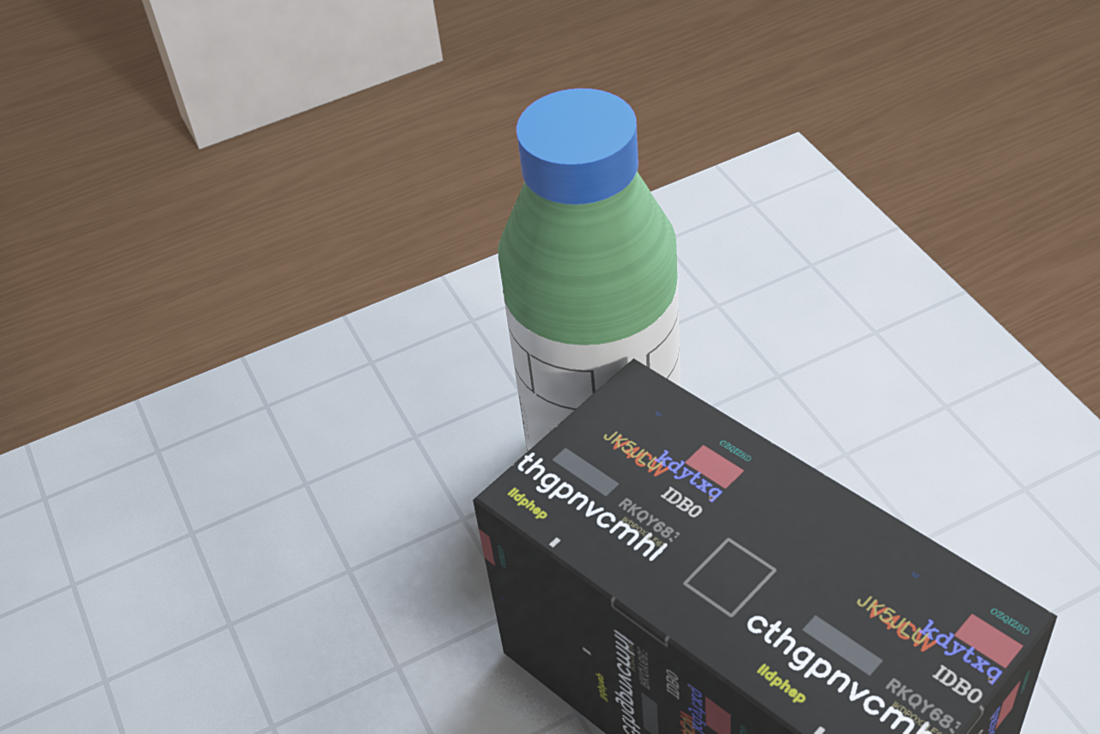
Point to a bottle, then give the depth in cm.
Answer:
[584,259], 37.0 cm

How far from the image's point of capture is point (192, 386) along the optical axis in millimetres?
499

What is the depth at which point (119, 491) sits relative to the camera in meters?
0.47

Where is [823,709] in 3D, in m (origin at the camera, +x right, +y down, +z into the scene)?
(0.060, 0.075, 0.315)

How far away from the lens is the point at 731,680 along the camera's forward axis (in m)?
0.32

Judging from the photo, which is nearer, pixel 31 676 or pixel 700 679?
pixel 700 679

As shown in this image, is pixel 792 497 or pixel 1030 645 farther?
pixel 792 497

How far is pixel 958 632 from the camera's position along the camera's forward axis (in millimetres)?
325

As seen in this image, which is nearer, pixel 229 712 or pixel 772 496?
pixel 772 496

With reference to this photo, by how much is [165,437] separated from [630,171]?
0.20m

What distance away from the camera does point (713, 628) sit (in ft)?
1.09

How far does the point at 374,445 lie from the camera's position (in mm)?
474

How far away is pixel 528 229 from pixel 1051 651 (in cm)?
18.8

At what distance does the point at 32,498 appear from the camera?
47.1cm

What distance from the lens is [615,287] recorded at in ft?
1.23

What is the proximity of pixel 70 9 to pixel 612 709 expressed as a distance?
1733mm

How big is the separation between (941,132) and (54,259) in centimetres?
97.2

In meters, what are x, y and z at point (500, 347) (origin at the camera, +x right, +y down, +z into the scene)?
(-0.017, -0.007, 0.499)
